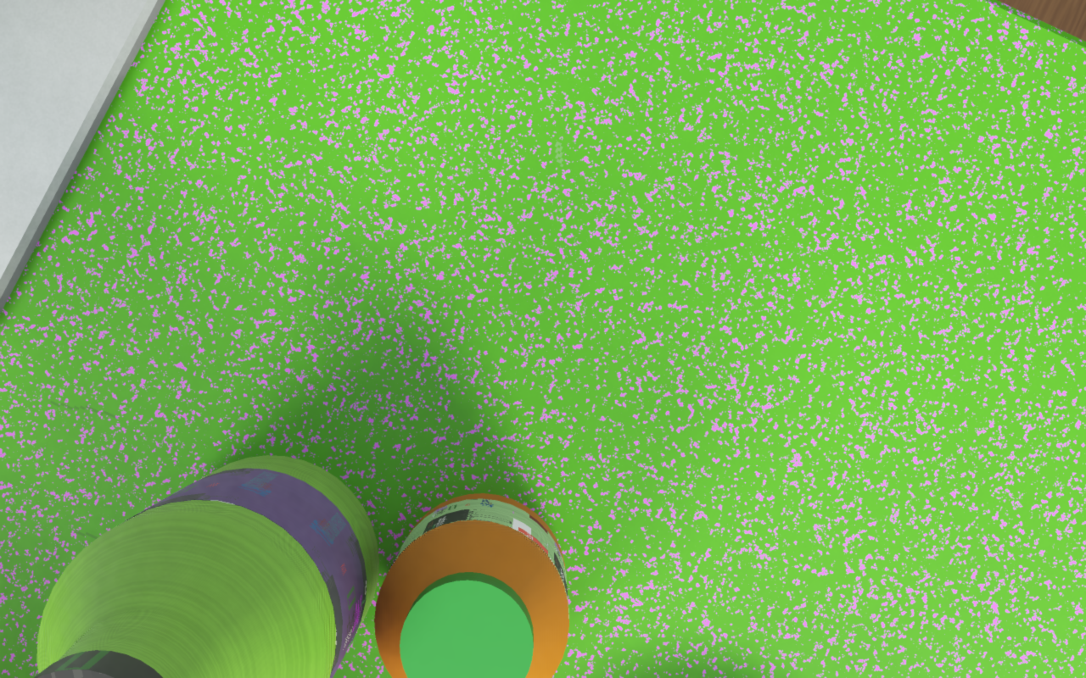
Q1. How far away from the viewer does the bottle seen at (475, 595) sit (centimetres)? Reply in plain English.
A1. From where the picture was taken, the bottle seen at (475, 595) is about 44.8 cm away.

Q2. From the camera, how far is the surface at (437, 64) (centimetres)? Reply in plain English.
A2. The camera sees the surface at (437, 64) at a depth of 55.1 cm.

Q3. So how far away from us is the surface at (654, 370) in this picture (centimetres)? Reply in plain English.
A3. Relative to the camera, the surface at (654, 370) sits at a depth of 55.3 cm.

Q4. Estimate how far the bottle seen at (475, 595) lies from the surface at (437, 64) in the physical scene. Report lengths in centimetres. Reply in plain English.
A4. The real-world distance between the surface at (437, 64) and the bottle seen at (475, 595) is approximately 16.9 cm.

